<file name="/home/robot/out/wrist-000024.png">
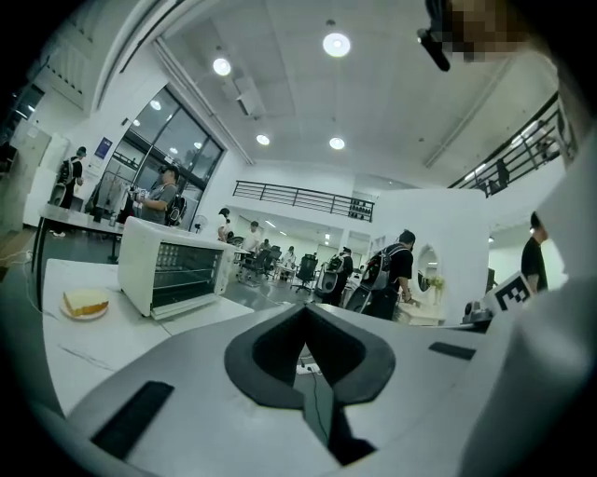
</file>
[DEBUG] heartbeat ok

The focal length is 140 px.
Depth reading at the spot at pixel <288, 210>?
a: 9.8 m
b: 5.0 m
b: 5.0 m
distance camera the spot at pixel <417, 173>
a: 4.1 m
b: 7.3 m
a: 4.1 m
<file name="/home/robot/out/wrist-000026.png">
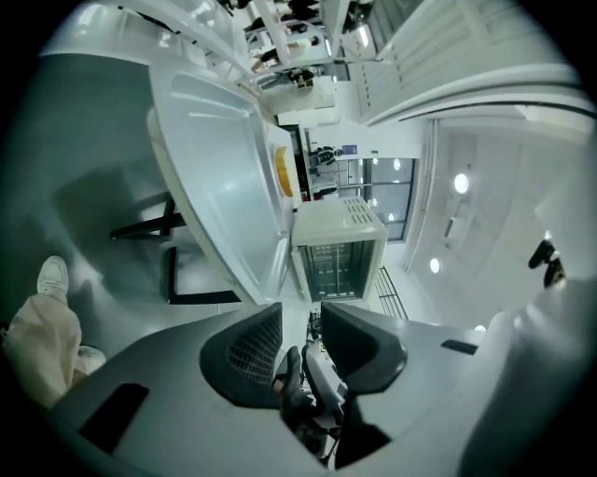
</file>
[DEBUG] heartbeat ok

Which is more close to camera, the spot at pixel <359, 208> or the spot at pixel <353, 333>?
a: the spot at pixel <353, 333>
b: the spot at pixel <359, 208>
a: the spot at pixel <353, 333>
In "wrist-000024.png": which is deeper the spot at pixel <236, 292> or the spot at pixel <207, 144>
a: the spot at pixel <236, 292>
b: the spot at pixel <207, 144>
b: the spot at pixel <207, 144>
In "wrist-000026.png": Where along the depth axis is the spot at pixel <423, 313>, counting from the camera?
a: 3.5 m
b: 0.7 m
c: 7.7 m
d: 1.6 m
a: 3.5 m
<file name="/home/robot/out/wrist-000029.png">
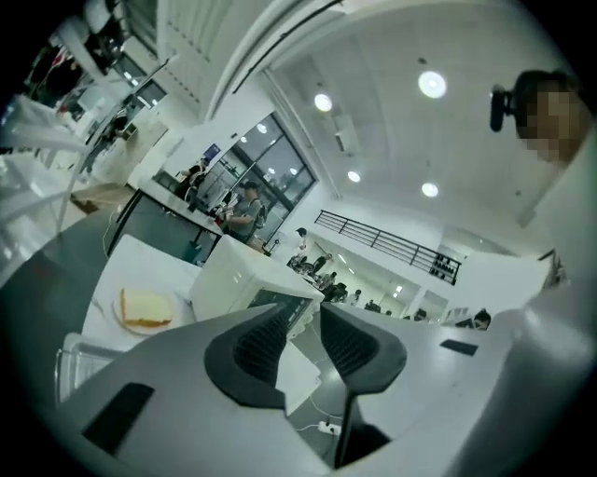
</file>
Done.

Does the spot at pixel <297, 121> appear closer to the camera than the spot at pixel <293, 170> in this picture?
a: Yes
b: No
a: Yes
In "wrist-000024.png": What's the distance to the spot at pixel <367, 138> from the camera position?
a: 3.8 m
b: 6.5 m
a: 3.8 m
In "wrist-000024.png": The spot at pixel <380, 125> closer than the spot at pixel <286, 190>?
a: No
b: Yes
b: Yes
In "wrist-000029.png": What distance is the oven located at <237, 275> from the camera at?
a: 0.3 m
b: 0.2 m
a: 0.3 m
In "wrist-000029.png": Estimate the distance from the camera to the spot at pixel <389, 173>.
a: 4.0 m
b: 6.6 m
a: 4.0 m
